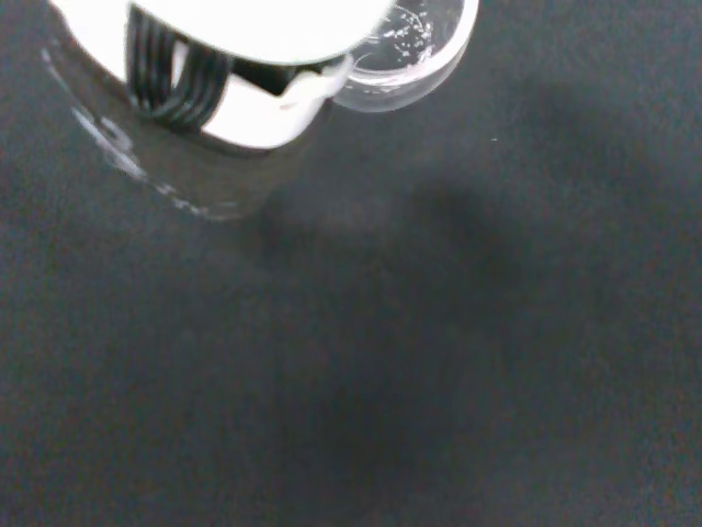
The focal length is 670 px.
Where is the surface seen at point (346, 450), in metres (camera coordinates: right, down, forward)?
(-0.002, 0.046, 0.165)

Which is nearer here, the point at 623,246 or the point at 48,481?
the point at 48,481

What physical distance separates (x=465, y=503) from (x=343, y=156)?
0.324 feet

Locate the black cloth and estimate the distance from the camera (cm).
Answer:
(439, 363), 17.6 cm

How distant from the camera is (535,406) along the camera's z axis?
0.177 metres

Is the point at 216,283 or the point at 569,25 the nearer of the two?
the point at 216,283

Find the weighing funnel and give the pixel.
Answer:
[408, 53]

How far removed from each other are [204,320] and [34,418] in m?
0.044

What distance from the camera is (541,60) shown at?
0.218 m

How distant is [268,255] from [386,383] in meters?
0.046

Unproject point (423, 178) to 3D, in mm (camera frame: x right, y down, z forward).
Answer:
(20, -25, 195)

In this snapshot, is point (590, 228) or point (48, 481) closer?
point (48, 481)

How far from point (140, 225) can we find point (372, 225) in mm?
62

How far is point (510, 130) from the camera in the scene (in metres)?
0.206

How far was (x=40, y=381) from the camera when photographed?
0.159 meters

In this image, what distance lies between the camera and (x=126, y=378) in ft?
0.532

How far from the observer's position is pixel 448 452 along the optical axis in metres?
0.168

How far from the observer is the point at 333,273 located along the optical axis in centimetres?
18.0

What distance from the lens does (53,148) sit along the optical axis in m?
0.179
